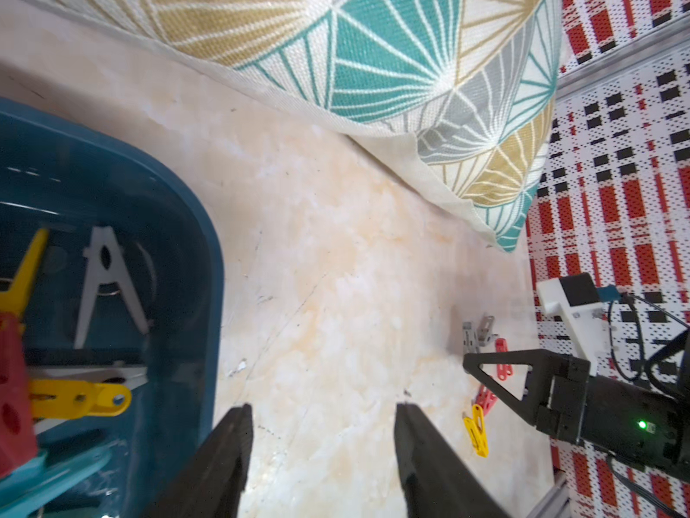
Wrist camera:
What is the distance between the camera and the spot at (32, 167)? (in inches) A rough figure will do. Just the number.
4
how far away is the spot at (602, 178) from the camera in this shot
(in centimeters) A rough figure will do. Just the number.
62
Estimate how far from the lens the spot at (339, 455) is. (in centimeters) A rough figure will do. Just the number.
24
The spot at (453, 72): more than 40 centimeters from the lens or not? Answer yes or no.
No.
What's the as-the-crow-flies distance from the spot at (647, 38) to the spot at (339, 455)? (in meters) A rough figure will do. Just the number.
0.83
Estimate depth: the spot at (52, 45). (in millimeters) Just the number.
141
